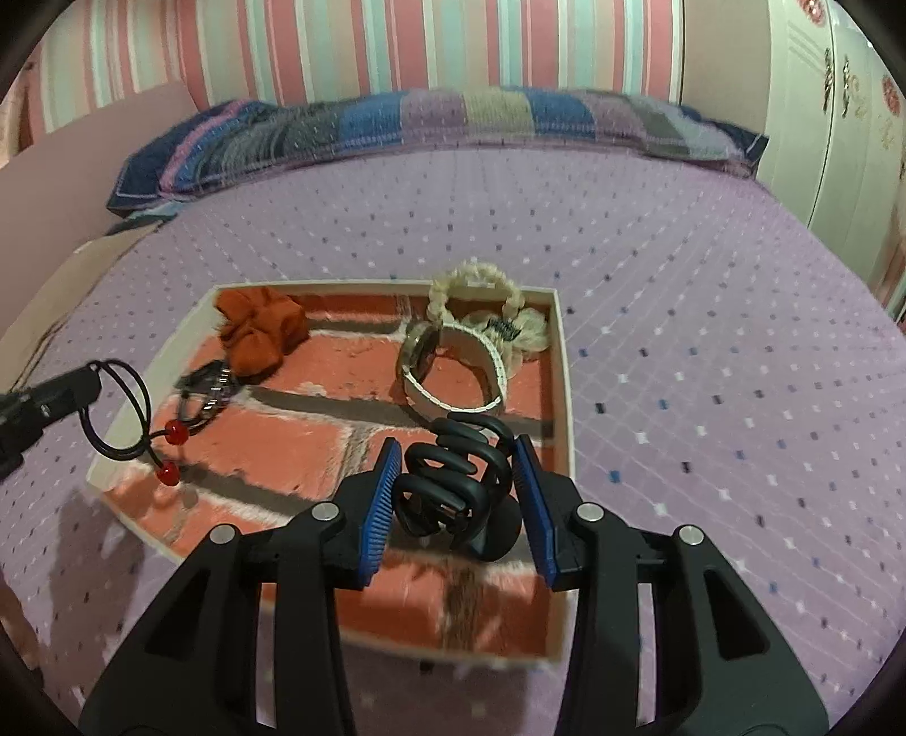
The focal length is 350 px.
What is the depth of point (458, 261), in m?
0.34
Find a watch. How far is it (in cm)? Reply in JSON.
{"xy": [473, 349], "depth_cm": 23.8}
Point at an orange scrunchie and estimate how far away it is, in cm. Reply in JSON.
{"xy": [265, 323], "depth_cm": 24.1}
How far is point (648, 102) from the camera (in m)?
0.85
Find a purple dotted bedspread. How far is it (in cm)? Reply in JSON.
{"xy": [737, 376], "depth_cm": 22.3}
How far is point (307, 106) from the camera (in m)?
0.99
